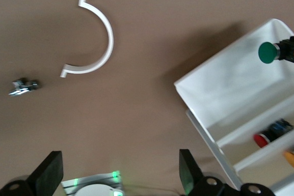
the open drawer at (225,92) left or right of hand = Right.
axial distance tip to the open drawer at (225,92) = 12 in.
